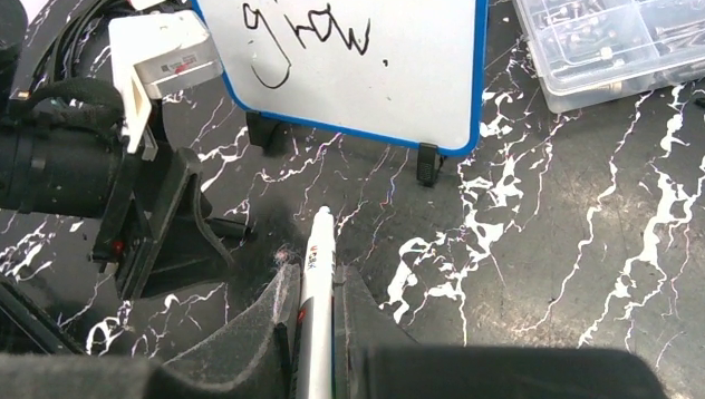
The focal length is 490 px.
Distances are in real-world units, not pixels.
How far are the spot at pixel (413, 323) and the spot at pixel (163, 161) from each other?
Roughly 19.1 cm.
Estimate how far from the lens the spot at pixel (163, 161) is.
Somewhere near 26.6 cm.
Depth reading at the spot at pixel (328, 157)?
40.0 cm or so.
